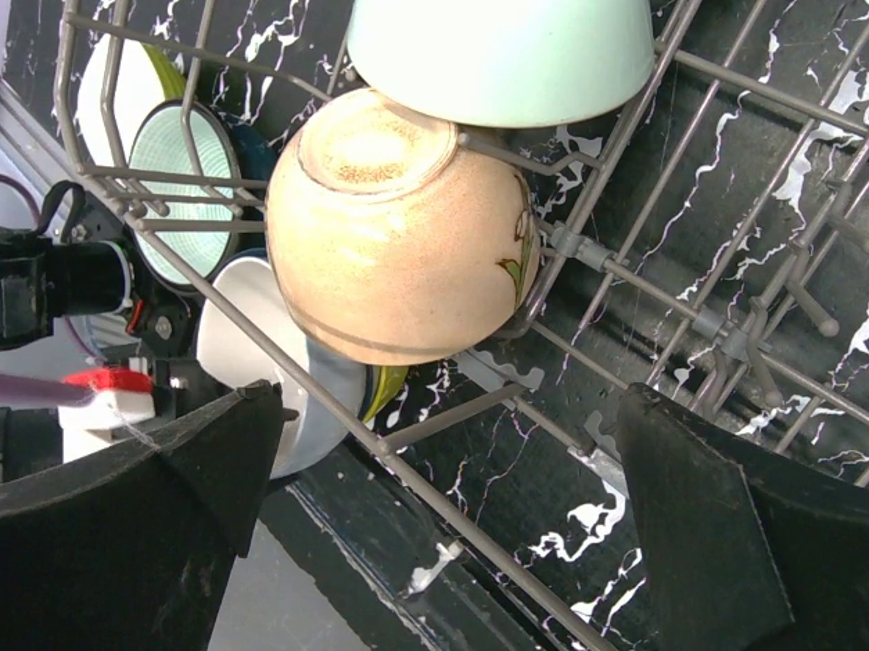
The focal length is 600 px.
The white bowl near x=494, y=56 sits 0.113 m from the gripper's fingertips.
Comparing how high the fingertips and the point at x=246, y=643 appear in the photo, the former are higher.
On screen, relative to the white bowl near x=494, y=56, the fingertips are lower.
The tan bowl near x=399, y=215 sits 0.077 m from the gripper's fingertips.
